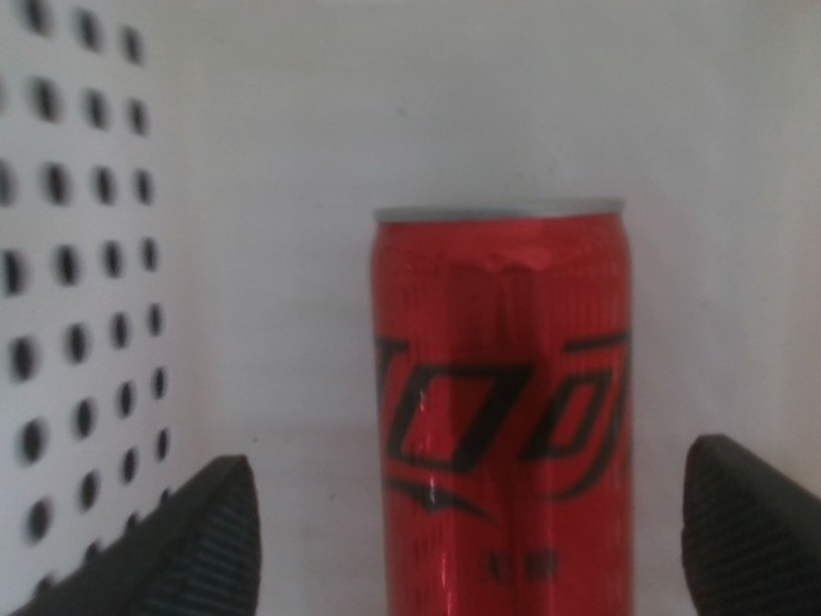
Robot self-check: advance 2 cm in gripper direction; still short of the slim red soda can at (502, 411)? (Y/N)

Y

